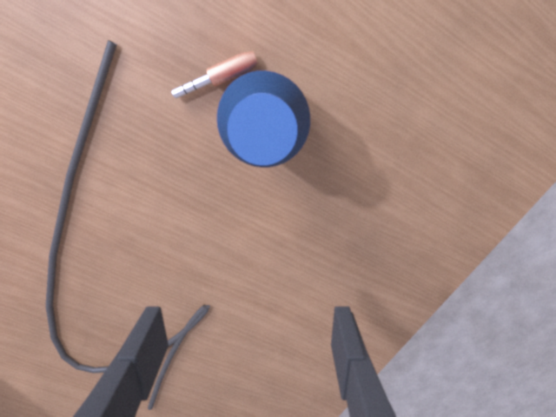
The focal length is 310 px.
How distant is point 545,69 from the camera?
8.82 inches

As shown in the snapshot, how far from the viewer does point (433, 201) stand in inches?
10.32

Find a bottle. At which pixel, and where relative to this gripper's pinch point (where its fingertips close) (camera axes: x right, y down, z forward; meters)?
[263,119], offset (0.004, -0.080, 0.021)

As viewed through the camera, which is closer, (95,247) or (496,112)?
(496,112)

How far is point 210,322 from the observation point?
12.06 inches

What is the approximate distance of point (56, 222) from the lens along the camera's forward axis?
0.26 metres

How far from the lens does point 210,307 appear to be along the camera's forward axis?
0.30 metres

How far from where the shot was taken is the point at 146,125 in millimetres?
233

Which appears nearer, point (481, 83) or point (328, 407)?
point (481, 83)

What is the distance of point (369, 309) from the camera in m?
0.30

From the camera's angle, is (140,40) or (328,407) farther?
(328,407)

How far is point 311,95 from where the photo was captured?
0.745 ft

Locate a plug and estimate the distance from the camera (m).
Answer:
(220, 73), 0.209 m

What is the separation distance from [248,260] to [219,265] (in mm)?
28

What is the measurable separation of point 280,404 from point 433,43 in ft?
1.26

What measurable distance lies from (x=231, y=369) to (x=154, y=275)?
138 millimetres

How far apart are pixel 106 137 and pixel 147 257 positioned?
0.11 meters

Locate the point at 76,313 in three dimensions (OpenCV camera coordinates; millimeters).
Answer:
(-196, 102, 298)

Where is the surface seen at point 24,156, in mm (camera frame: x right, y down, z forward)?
(-198, -40, 239)
